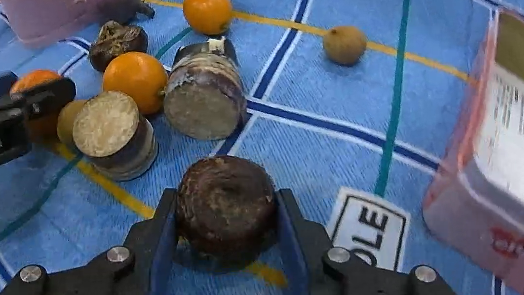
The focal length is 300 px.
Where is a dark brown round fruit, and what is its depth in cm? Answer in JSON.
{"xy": [225, 201], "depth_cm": 10.2}
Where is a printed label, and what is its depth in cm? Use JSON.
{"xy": [366, 225], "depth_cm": 11.2}
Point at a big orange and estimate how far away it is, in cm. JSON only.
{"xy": [206, 7], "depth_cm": 20.1}
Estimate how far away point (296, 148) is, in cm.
14.4
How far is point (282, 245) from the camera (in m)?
0.097
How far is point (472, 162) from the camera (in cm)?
7.6
